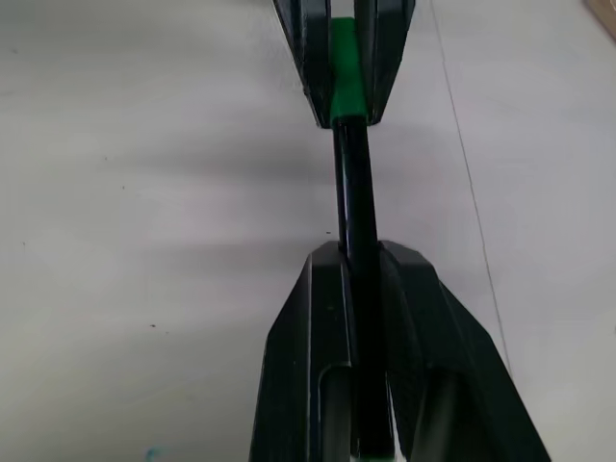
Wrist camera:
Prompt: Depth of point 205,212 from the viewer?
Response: Close to 18.2 centimeters.

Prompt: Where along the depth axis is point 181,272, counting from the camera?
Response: I'd estimate 16.9 centimeters.

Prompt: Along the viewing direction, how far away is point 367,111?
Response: Estimated at 10.0 centimeters.

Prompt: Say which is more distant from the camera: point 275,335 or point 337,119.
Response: That's point 337,119.

